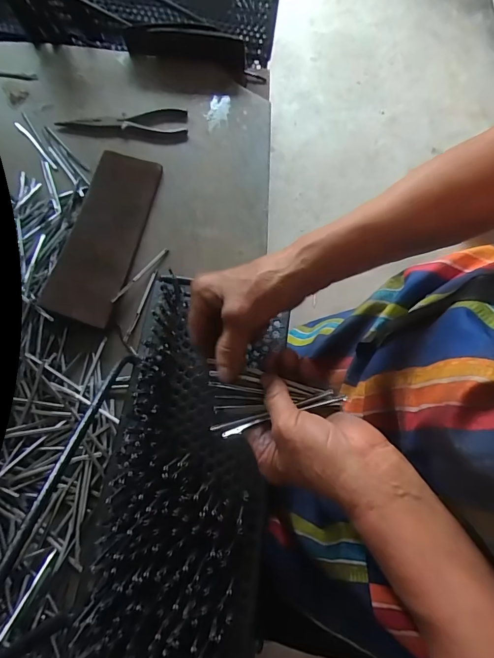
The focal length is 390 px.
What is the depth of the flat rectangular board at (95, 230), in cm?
50.8
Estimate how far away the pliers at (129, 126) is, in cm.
57.7
